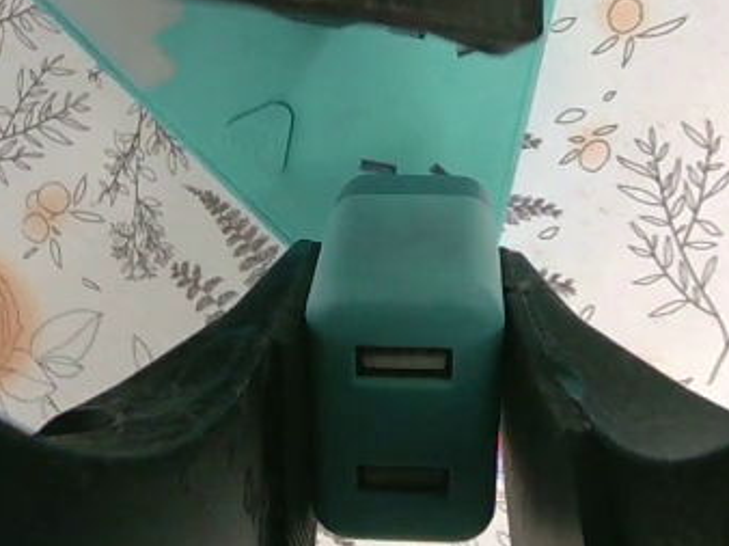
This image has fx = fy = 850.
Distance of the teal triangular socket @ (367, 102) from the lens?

The camera is 6.9 inches from the teal triangular socket @ (367, 102).

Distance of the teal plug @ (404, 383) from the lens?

The camera is 4.3 inches from the teal plug @ (404, 383).

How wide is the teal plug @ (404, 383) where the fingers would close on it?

It's about 0.9 inches across.

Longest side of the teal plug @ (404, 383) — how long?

Approximately 2.1 inches.

